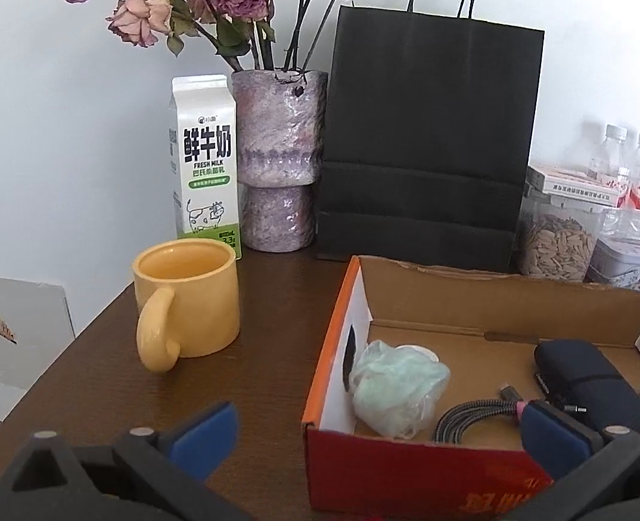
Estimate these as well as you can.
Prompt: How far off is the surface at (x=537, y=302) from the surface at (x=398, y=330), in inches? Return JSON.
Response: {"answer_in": 5.5}

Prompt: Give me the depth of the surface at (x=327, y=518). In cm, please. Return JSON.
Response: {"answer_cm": 22.8}

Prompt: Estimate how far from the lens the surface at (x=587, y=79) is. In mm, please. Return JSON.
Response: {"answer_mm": 540}

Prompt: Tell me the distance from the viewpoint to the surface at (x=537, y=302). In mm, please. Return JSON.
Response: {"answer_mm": 389}

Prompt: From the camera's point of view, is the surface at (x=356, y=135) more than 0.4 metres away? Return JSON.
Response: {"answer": true}

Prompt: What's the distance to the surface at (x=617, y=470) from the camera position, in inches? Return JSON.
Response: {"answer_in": 2.5}

